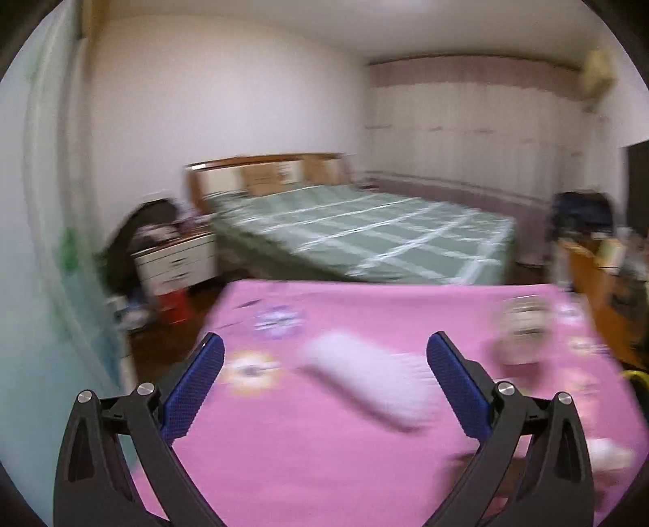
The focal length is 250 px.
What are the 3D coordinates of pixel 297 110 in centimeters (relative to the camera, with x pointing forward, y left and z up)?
(237.4, 27.0, 174.5)

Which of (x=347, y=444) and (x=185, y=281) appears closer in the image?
(x=347, y=444)

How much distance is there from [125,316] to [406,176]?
344.2 centimetres

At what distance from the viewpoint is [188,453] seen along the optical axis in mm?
157

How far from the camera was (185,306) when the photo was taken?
4.987 feet

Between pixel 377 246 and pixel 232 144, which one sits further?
pixel 232 144

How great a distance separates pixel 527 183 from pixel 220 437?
317.7 centimetres

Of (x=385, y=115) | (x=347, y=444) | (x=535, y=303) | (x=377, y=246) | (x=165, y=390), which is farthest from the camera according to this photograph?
(x=385, y=115)

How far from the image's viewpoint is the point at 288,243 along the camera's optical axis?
3.979 ft

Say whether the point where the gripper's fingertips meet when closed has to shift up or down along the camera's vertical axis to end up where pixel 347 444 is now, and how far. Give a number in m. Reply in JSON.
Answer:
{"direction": "down", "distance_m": 0.121}

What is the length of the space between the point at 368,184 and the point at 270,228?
2.44 metres

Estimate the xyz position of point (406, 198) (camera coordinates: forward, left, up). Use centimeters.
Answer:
(235.2, -84.7, 69.9)

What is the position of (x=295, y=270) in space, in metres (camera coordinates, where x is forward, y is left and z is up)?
(1.143, 0.124, -0.015)

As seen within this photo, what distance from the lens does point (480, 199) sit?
243.6cm

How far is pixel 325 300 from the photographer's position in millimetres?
370

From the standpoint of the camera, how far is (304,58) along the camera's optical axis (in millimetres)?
2149

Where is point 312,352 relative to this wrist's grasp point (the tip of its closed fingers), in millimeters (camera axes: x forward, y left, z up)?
(141, 11, -61)

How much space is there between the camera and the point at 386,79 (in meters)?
2.70

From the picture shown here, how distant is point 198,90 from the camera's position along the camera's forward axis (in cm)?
159.7

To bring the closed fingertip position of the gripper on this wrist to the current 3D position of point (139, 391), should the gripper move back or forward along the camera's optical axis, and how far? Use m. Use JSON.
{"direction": "back", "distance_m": 0.074}

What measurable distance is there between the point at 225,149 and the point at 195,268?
1135mm

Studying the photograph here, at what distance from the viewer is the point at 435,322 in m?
0.32

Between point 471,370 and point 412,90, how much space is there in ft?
11.85

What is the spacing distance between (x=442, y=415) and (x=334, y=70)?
11.550ft

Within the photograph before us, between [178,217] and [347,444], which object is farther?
[178,217]

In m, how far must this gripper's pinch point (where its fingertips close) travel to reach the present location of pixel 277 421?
0.14

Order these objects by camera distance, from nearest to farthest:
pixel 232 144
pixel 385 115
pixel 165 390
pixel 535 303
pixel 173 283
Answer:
pixel 165 390
pixel 535 303
pixel 173 283
pixel 232 144
pixel 385 115
